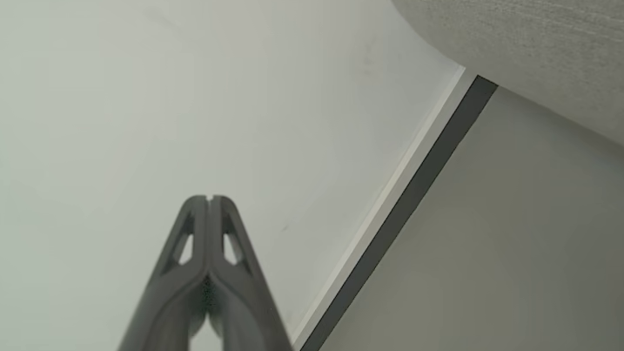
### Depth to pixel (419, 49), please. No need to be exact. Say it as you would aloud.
sixty-one centimetres

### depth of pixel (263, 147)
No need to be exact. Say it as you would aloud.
sixty-one centimetres

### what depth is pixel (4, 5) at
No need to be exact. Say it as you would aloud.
forty-two centimetres

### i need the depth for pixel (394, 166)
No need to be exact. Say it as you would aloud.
sixty-nine centimetres

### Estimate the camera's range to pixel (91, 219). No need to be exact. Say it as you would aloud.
fifty-seven centimetres

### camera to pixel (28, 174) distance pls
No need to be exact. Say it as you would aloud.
fifty-one centimetres

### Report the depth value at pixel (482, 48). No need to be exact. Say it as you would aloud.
thirty-one centimetres

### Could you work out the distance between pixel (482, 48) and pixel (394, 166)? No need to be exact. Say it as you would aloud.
thirty-nine centimetres

